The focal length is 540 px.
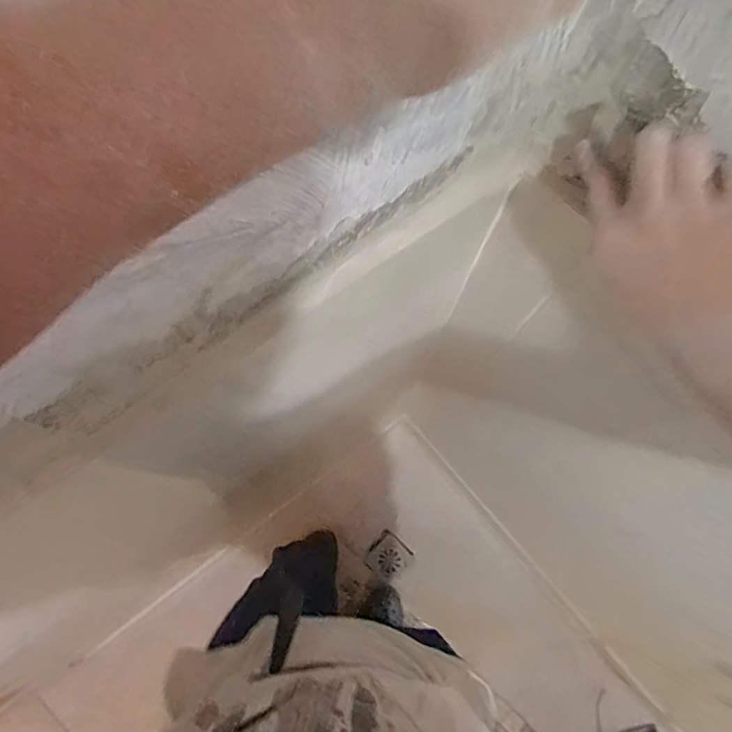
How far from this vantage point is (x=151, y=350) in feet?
1.09

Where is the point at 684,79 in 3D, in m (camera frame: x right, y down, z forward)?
(0.190, -0.171, 0.322)

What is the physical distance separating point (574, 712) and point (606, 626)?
23.8 centimetres

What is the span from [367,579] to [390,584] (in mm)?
62

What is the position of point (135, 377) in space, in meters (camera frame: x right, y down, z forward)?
(-0.148, 0.007, 0.348)

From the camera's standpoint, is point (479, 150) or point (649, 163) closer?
point (649, 163)

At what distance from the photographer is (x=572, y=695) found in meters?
1.33

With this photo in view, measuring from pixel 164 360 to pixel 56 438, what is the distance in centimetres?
8.2

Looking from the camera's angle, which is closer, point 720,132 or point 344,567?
point 720,132

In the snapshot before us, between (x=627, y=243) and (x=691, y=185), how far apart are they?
45 mm

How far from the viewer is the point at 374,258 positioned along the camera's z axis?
42.9 centimetres

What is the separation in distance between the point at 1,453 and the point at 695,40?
18.08 inches

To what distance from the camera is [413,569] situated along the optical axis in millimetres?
1424

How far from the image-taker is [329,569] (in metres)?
1.40

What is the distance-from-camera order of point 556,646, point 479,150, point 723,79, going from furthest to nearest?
point 556,646 > point 479,150 > point 723,79

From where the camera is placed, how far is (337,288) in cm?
42.3

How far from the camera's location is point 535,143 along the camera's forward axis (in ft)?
1.42

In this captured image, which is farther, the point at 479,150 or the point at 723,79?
the point at 479,150

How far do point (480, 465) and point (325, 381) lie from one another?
2.900ft

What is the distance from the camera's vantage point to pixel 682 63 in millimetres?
317

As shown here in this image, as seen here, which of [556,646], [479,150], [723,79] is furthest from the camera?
[556,646]

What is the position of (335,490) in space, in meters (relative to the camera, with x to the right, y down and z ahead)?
(-0.082, 0.335, 1.457)

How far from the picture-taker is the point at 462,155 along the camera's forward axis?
40.1 cm
